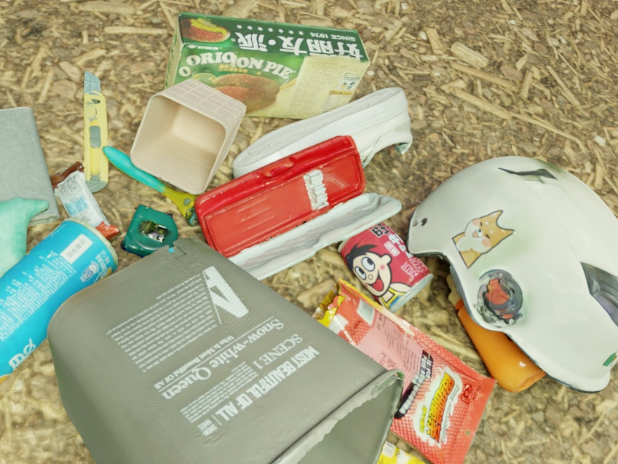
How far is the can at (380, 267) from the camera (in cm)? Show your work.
Opposite edges: (356, 234), (413, 296)
Real size across the view ~ 9.6 cm
Size in pixels = sqrt((413 - 356)**2 + (296 - 234)**2) = 84 px
Focal length ~ 670 px
Depth = focal length * real size / size in pixels = 670 * 9.6 / 84 = 76.6 cm
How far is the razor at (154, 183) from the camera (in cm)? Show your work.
Opposite edges: (104, 146), (197, 219)
Real size across the view ~ 13.2 cm
Size in pixels = sqrt((197 - 104)**2 + (219 - 146)**2) = 118 px
Depth = focal length * real size / size in pixels = 670 * 13.2 / 118 = 74.9 cm
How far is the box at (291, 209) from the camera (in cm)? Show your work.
Opposite edges: (206, 241), (363, 167)
Real size across the view ~ 18.6 cm
Size in pixels = sqrt((363 - 206)**2 + (241 - 167)**2) = 174 px
Depth = focal length * real size / size in pixels = 670 * 18.6 / 174 = 71.6 cm
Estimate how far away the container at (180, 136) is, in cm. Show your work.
Opposite edges: (210, 86), (164, 181)
Real size across the view ~ 11.8 cm
Size in pixels = sqrt((210 - 164)**2 + (181 - 86)**2) = 106 px
Depth = focal length * real size / size in pixels = 670 * 11.8 / 106 = 74.6 cm
